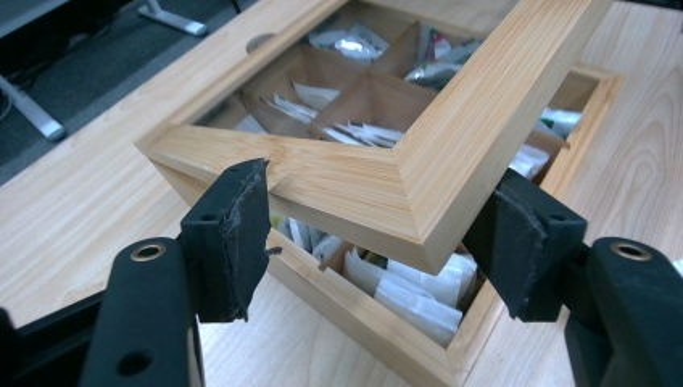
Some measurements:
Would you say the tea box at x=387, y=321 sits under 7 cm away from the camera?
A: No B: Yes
A

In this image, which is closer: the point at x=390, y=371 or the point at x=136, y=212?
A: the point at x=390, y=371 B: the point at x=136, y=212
A

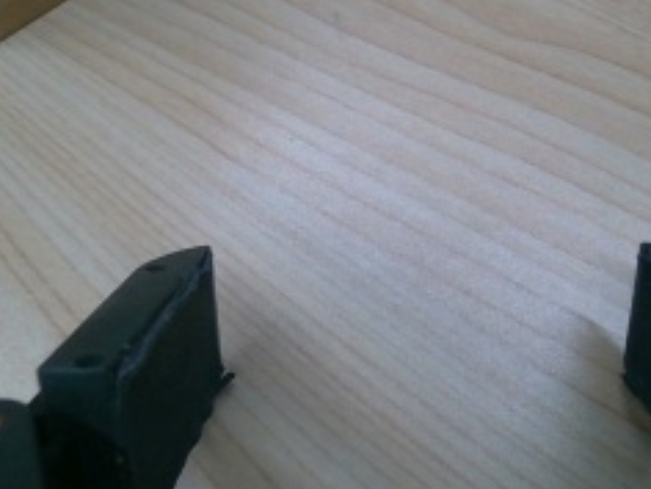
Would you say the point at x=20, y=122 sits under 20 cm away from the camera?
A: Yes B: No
A

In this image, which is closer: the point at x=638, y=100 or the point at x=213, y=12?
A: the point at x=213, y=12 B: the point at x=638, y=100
B

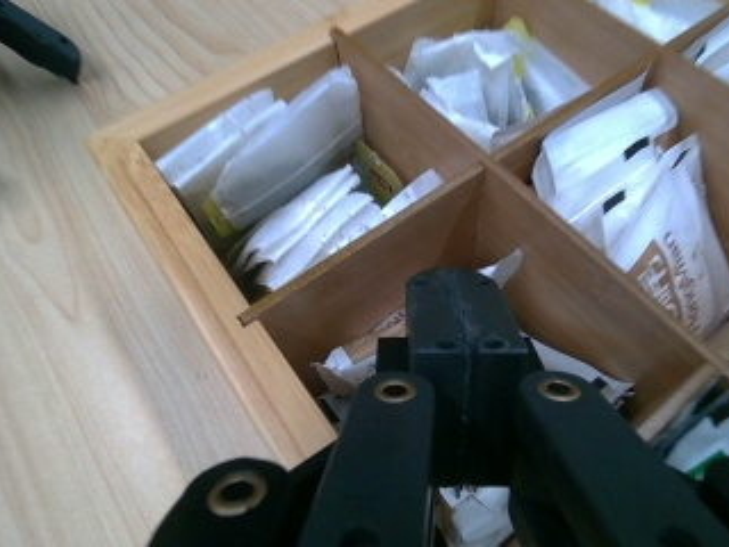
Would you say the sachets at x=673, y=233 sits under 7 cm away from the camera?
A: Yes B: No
B

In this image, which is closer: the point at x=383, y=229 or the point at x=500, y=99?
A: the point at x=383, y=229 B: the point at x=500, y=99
A

